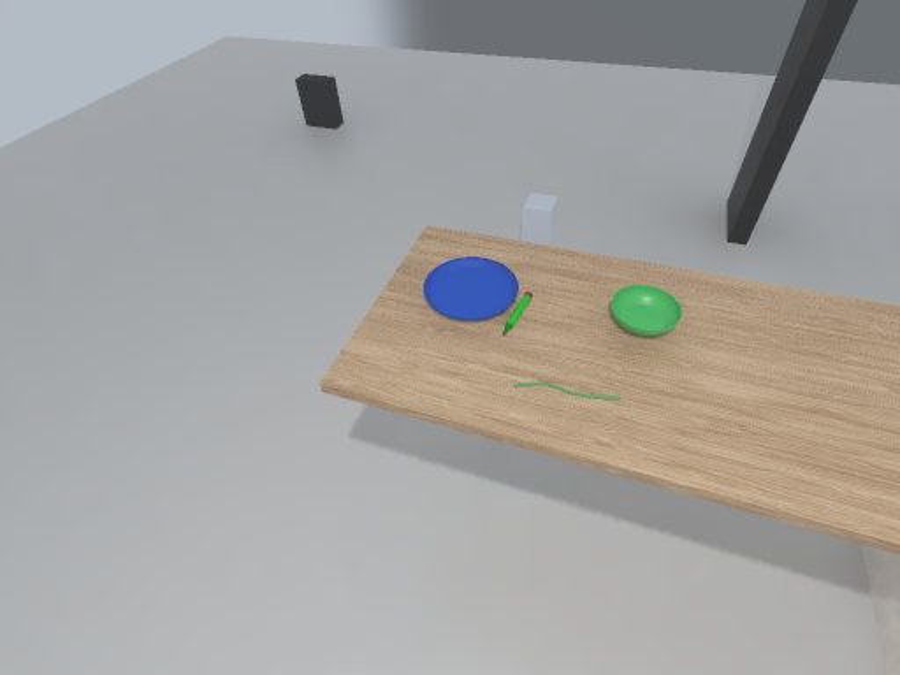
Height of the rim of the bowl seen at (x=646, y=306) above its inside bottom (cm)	3.4 centimeters
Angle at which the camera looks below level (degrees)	46 degrees
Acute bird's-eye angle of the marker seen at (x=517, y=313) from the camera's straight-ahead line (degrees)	31 degrees
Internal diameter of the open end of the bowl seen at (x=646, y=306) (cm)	13.5 centimeters
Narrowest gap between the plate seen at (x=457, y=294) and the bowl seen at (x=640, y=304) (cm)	19.7 centimeters
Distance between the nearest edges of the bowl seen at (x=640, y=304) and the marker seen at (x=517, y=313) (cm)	16.7 centimeters
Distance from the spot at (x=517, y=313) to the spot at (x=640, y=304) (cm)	26.9 centimeters
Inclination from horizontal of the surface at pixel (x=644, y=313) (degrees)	1 degree
